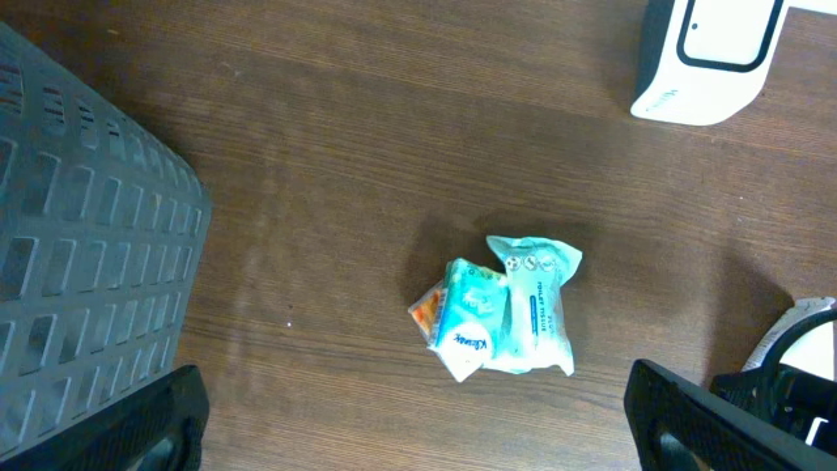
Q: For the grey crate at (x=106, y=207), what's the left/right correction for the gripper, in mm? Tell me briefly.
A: 170 mm to the left, approximately.
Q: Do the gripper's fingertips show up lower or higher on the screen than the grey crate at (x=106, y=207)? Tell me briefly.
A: The gripper's fingertips are lower in the photo.
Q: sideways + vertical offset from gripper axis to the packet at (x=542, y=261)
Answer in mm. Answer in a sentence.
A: Shift 102 mm to the right and 101 mm down.
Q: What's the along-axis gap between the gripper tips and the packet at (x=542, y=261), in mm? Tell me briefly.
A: Roughly 236 mm.
